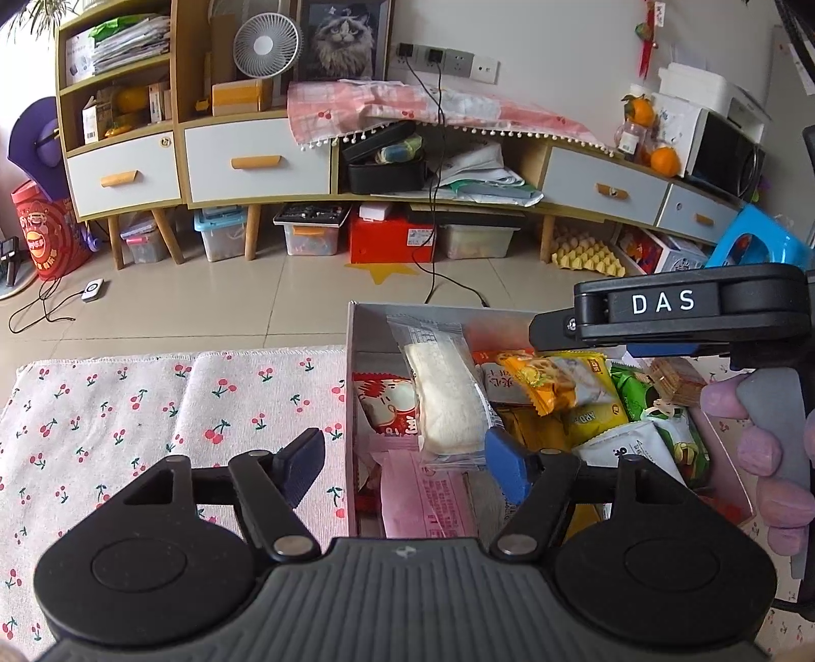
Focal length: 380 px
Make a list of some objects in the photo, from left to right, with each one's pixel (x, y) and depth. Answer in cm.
- white fan: [267, 45]; 66.1 cm
- framed cat picture: [349, 40]; 78.3 cm
- gray storage box: [371, 346]; 26.0 cm
- red snack packet: [387, 401]; 20.6 cm
- red cardboard box: [395, 239]; 96.0 cm
- pink snack packet: [417, 501]; 14.1 cm
- yellow snack packet: [535, 432]; 20.2 cm
- yellow snack packet: [581, 423]; 21.8 cm
- green snack packet: [638, 395]; 22.3 cm
- white snack packet: [642, 438]; 18.2 cm

